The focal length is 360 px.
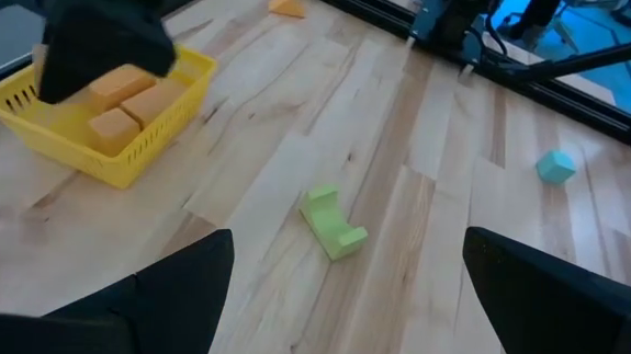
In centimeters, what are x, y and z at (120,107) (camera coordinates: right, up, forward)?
(-17.6, 6.2, 31.9)

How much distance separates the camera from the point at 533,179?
466 millimetres

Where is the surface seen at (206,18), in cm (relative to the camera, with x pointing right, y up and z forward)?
(-15.1, 22.1, 49.5)

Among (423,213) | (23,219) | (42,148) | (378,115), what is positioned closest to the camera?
(23,219)

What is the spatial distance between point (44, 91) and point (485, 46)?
2.076ft

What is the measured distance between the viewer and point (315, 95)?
0.45 metres

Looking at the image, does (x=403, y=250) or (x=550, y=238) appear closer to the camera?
(x=403, y=250)

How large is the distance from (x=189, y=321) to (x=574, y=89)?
2.488 feet

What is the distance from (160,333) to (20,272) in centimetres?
25.1

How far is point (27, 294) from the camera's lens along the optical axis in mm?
236

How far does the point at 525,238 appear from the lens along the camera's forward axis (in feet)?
1.29

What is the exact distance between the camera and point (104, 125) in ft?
0.98

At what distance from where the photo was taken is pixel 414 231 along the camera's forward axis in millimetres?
357

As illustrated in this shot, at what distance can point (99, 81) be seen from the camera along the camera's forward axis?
325 mm

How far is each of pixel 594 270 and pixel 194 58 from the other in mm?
487

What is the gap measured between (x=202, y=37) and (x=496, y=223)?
1.400 feet

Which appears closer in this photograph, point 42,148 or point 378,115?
point 42,148

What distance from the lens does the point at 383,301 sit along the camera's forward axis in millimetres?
301

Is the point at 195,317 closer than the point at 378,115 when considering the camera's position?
Yes

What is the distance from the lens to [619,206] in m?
0.48

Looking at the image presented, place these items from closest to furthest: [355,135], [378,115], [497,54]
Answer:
[355,135]
[378,115]
[497,54]

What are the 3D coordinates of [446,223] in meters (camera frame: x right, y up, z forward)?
(0.139, -0.049, 0.376)

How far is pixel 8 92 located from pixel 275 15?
37.3 cm
